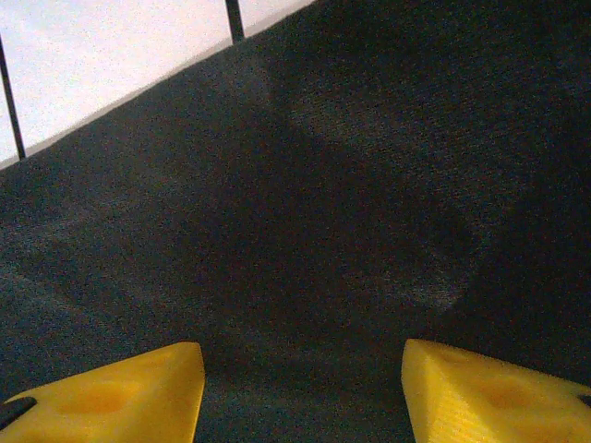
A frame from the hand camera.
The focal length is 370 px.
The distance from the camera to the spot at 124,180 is 0.120 m.
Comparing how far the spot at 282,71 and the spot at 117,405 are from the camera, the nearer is the spot at 117,405.
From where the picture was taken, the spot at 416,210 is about 0.089 m away.
